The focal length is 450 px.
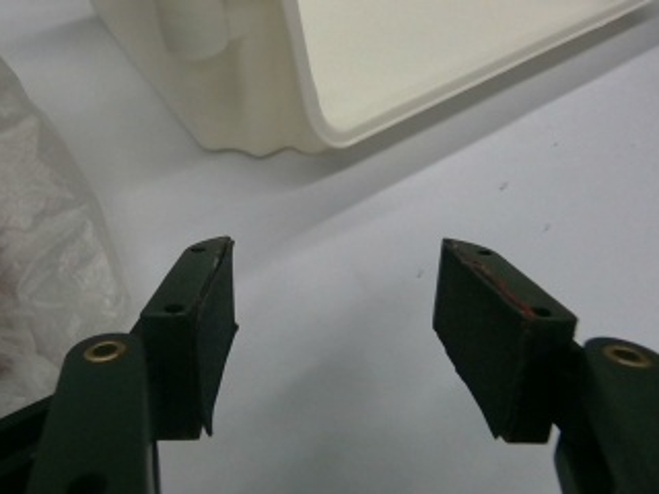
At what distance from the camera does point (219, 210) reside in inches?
6.30

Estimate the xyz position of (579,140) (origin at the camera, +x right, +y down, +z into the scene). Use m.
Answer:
(0.102, -0.044, 0.191)

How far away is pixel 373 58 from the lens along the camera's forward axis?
0.221 meters

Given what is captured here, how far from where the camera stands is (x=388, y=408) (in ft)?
0.403

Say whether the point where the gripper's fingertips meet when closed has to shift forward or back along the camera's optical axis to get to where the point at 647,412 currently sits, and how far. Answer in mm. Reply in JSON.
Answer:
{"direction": "back", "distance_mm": 57}

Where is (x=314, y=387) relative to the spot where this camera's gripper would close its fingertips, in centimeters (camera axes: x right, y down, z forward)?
(-0.5, 3.2, 1.1)

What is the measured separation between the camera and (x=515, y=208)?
0.550ft

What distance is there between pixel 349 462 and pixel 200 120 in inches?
4.77

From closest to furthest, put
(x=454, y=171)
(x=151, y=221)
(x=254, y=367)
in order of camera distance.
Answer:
1. (x=254, y=367)
2. (x=151, y=221)
3. (x=454, y=171)

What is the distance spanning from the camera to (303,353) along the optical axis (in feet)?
0.428

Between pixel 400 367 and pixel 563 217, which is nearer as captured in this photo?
pixel 400 367

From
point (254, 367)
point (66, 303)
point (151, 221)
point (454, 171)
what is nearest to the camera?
point (66, 303)

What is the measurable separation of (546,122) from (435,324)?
0.450 feet

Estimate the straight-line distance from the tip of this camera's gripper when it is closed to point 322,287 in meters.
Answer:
0.031

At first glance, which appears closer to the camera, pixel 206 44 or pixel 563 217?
pixel 206 44

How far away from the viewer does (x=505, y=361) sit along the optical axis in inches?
2.97

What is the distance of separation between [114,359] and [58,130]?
0.161 meters

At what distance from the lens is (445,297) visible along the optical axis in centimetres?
9.7

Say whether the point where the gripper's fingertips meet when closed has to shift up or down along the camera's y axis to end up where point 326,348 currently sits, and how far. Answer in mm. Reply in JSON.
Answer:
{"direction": "down", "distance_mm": 22}

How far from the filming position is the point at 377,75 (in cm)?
21.3

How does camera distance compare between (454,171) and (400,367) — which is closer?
(400,367)

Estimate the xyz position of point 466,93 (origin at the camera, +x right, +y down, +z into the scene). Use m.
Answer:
(0.061, -0.069, 0.207)

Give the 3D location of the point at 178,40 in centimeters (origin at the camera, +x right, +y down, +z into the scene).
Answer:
(-4.1, -5.6, 11.7)

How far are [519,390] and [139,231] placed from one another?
0.424 feet

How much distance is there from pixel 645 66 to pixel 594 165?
8.3 cm

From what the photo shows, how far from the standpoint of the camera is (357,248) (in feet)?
0.504

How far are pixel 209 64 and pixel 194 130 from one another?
0.040 meters
